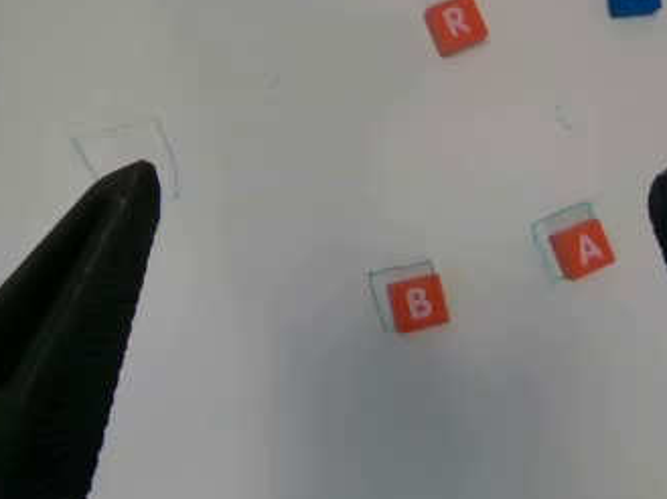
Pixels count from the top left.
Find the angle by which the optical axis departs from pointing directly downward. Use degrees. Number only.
8
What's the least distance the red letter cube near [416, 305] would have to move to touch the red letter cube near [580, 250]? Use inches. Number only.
3
